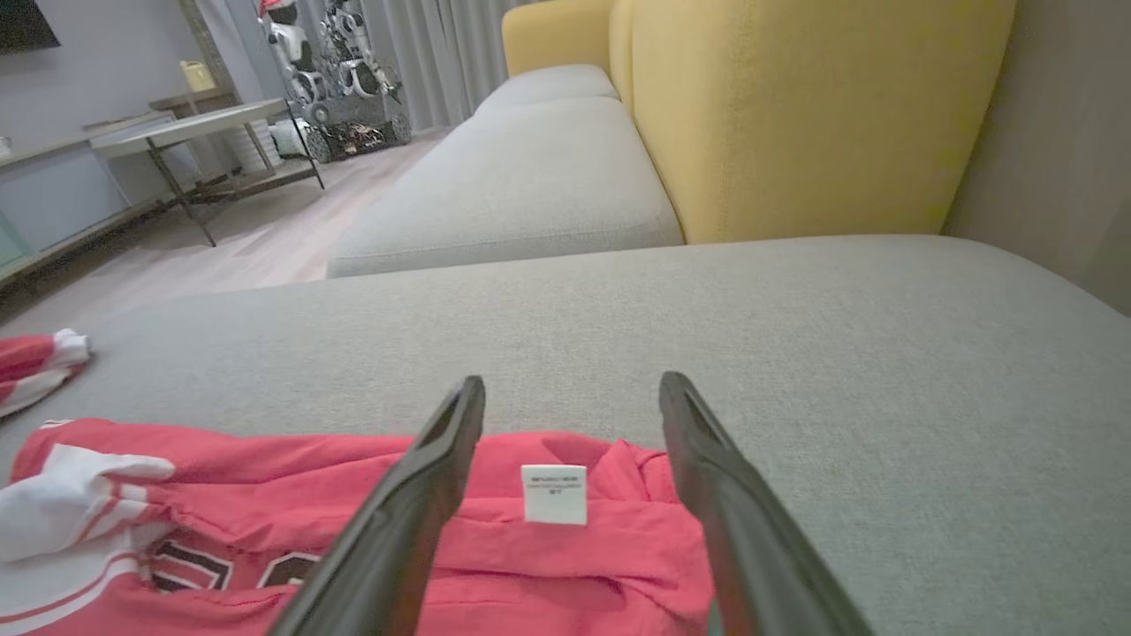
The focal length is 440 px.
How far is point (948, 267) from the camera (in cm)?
36.9
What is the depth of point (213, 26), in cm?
293.9
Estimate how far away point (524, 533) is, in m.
0.192
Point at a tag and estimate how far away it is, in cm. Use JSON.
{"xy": [553, 494], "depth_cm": 18.4}
